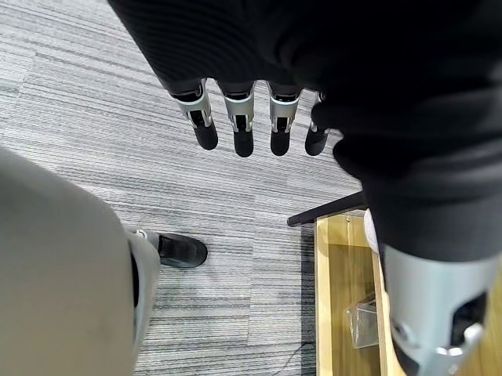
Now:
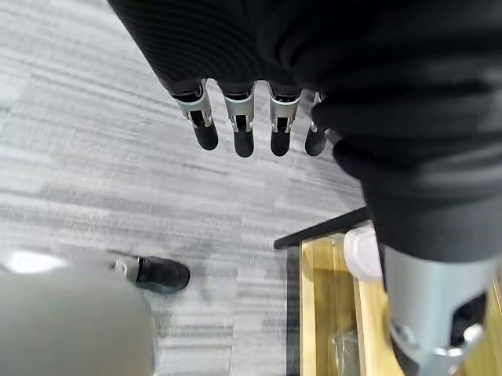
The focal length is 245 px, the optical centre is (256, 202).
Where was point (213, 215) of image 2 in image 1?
[227, 193]
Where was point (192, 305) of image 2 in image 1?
[210, 279]
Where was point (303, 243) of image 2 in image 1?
[318, 220]
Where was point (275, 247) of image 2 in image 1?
[289, 224]
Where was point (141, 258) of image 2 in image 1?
[160, 235]
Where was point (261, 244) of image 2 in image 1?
[275, 222]
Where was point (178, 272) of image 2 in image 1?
[196, 249]
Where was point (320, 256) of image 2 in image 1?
[335, 232]
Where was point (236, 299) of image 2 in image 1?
[252, 273]
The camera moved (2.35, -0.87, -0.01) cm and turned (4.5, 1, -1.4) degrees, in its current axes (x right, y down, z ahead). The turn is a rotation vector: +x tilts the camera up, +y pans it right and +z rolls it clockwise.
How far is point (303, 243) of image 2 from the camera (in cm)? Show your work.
In image 1: (318, 220)
Lens distortion: small
With the camera's turn undone = (318, 220) rotated by (-4.5, -1, 1.4) degrees = (313, 241)
Parallax in x = 313 - 303 = 10 px
Pixels from centre = 313 - 256 = 57 px
Depth = (focal length * move right - pixels from centre * move ahead) / parallax = (245 * 2.35 - 57 * (-0.01)) / 10 = (575.75 - (-0.57)) / 10 = 576.32 / 10 = 57.6 cm
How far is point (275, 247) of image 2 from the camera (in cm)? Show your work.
In image 1: (289, 224)
Lens distortion: small
With the camera's turn undone = (289, 224) rotated by (-4.5, -1, 1.4) degrees = (284, 244)
Parallax in x = 284 - 275 = 9 px, too small to triangulate
Estimated depth: about 67.9 cm
